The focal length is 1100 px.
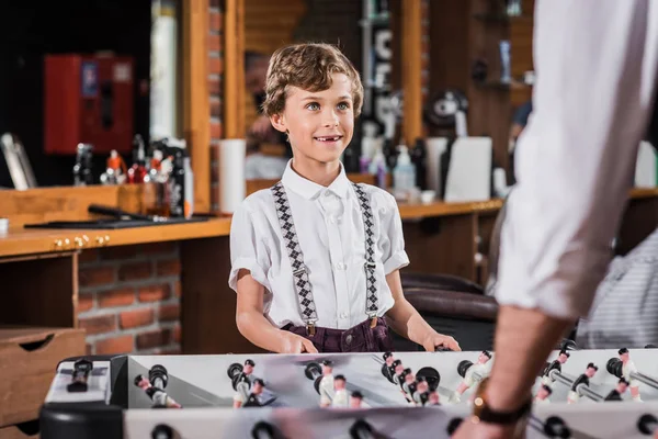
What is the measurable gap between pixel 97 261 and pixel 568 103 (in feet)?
10.5

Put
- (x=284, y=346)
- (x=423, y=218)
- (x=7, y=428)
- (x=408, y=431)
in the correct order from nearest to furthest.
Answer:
(x=408, y=431), (x=284, y=346), (x=7, y=428), (x=423, y=218)

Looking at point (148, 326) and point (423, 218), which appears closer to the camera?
point (148, 326)

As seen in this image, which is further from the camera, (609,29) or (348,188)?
(348,188)

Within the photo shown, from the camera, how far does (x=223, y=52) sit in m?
4.42

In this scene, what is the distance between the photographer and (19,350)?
3.10 metres

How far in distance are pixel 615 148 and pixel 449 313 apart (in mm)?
2352

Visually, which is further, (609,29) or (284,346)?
(284,346)

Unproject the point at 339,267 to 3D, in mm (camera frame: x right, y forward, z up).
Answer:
(21, 2271, -98)

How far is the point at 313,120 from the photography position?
2285 millimetres

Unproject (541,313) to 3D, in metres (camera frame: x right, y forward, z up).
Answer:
(0.20, 1.05, -0.09)

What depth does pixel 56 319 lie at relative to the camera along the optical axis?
131 inches

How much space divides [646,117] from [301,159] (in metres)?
1.32

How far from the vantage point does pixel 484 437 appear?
1119 mm

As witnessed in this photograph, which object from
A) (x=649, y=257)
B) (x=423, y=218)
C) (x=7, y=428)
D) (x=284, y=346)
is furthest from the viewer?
(x=423, y=218)

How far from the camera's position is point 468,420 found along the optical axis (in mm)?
1165

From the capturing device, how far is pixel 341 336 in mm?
2217

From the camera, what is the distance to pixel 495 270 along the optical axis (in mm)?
4137

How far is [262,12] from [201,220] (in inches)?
79.6

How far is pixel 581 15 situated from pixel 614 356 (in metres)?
0.95

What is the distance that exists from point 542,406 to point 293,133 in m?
1.08

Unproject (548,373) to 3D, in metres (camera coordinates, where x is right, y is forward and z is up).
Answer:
(0.37, 1.84, -0.26)

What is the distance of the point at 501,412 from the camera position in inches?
44.1
